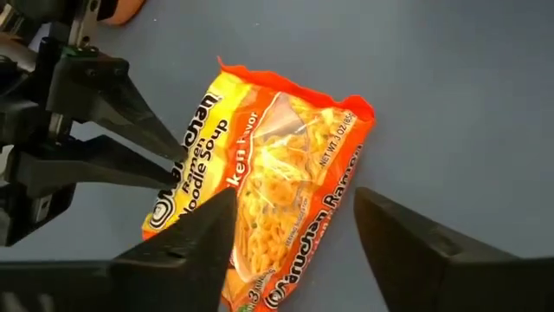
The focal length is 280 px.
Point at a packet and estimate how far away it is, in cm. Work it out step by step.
Location: (273, 139)
Edge pixels: (189, 154), (329, 219)
Span in pixels = sqrt((329 - 189)^2 + (219 - 154)^2) = 154 px
True span: about 9.7 cm
Distance from the camera = focal length * true span / span in pixels = 280 * 9.7 / 154 = 17.6 cm
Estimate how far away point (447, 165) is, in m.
0.147
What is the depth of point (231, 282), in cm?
15.4
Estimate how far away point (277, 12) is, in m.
0.224
